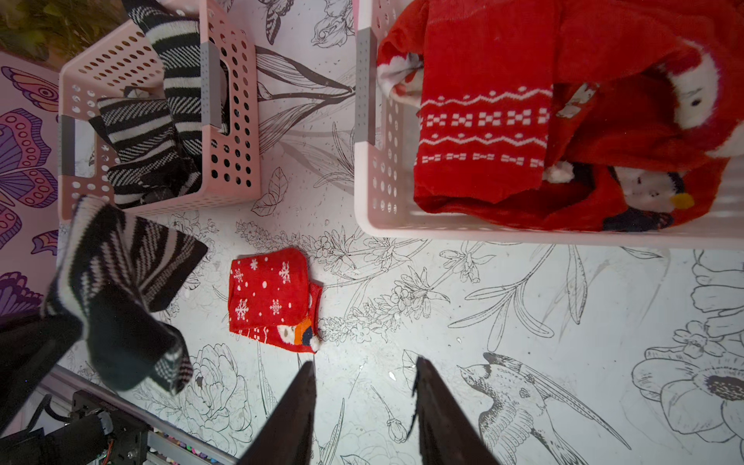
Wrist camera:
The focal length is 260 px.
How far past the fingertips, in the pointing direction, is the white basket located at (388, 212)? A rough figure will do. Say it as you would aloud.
fourteen centimetres
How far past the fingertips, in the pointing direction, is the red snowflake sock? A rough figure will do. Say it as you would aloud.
seventeen centimetres
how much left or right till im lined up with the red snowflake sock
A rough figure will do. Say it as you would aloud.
eleven centimetres to the left
